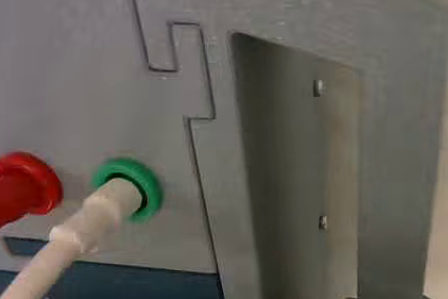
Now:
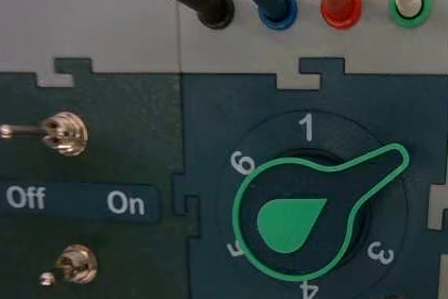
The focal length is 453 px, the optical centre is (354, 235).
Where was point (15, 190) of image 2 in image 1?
out of view
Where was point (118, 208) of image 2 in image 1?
out of view
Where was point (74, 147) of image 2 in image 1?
out of view
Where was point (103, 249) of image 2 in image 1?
out of view
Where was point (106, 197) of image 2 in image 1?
out of view
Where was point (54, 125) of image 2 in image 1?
out of view
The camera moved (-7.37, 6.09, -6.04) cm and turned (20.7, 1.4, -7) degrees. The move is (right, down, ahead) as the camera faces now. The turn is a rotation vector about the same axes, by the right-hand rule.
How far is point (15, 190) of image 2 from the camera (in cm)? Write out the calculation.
Same point in image 1: out of view, so can't triangulate
Estimated depth ≈ 18.8 cm
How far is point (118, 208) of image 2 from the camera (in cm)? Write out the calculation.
Same point in image 1: out of view, so can't triangulate
Estimated depth ≈ 18.2 cm
